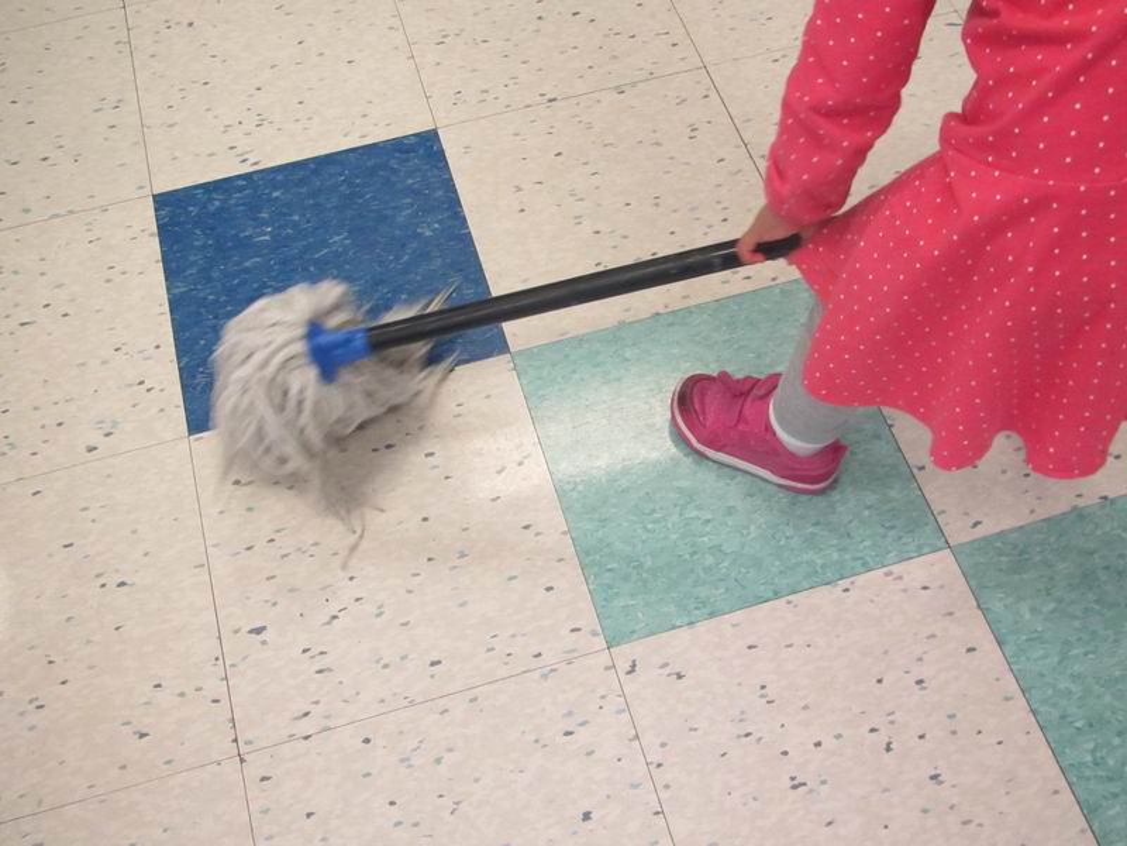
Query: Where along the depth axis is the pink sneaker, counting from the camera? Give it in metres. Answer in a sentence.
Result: That's 1.37 meters.
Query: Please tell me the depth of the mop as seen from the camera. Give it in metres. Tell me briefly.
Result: Roughly 1.37 meters from the viewpoint.
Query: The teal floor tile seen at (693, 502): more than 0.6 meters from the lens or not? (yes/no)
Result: Yes.
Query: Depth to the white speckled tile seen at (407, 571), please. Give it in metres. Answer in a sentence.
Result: Its depth is about 1.36 meters.
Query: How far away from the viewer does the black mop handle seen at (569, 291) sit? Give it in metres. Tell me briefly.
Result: Maybe 1.27 meters.
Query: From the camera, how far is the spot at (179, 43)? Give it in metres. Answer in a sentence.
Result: The camera is 1.68 meters from the spot at (179, 43).
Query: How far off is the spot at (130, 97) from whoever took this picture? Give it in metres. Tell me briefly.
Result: Estimated at 1.64 meters.
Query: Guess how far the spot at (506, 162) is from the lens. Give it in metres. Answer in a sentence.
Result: The camera is 1.57 meters from the spot at (506, 162).
